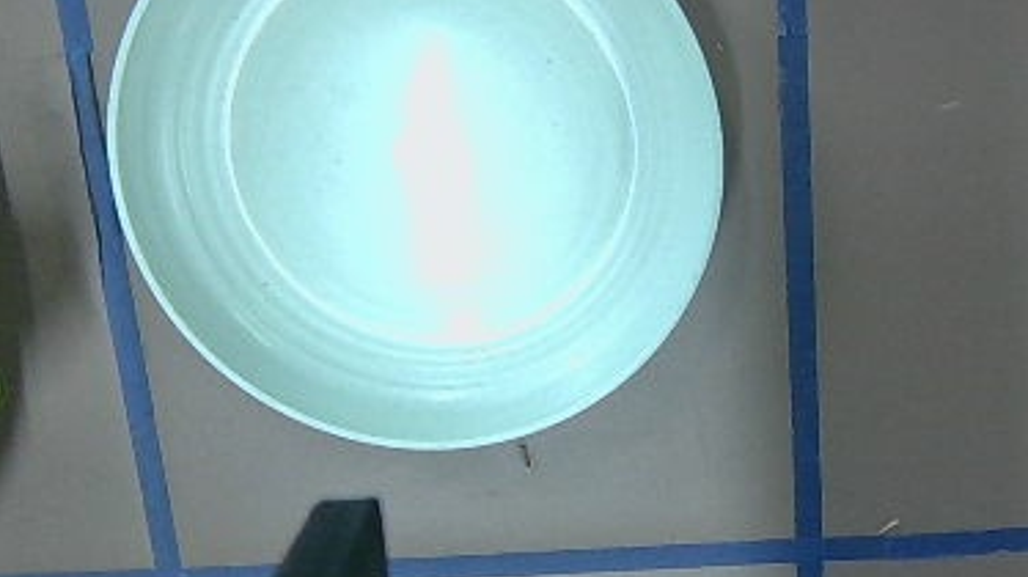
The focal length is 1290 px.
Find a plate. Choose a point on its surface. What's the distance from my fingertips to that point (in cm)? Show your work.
Where the fingertips would meet: at (770, 523), depth ~ 15.9 cm
Plate: at (416, 144), depth ~ 42.8 cm
Forward = object depth - fingertip depth = 42.8 - 15.9 = 26.9 cm
Right of the fingertips ~ -9.9 cm
Down from the fingertips ~ -6.1 cm
Total distance = sqrt(forward**2 + right**2 + down**2) = sqrt(26.9**2 + (-9.9)**2 + (-6.1)**2) = 29.3 cm
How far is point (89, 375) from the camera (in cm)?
45.6
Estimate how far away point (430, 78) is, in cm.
42.2
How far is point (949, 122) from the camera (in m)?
0.429
